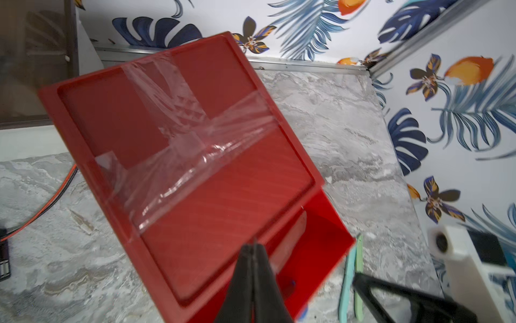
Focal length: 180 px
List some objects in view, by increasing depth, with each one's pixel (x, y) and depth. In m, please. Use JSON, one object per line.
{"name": "red plastic box", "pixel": [107, 119], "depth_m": 0.152}
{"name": "green stick", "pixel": [359, 313], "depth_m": 0.414}
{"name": "turquoise stick", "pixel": [350, 265], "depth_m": 0.435}

